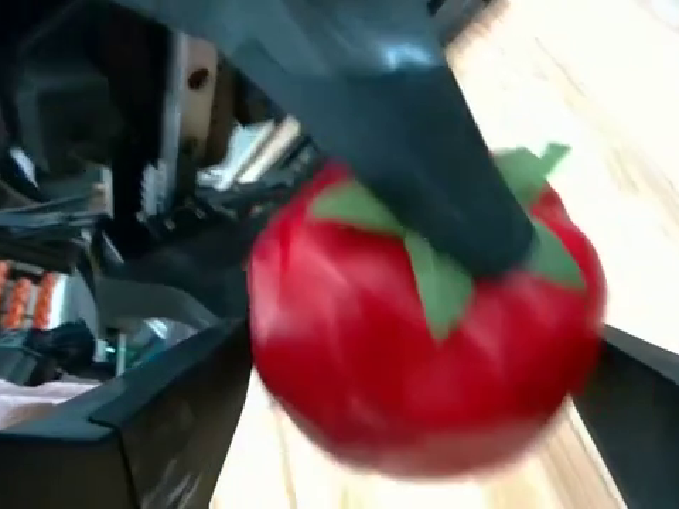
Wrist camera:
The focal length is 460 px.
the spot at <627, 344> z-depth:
3.3 inches.
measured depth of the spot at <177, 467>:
2.9 inches.
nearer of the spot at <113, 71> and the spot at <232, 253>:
The spot at <113, 71>.
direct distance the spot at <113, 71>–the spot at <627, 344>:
4.9 inches.
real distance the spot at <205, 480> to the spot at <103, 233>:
3.4 inches.
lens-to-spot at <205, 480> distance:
3.3 inches.
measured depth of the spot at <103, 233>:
5.6 inches.
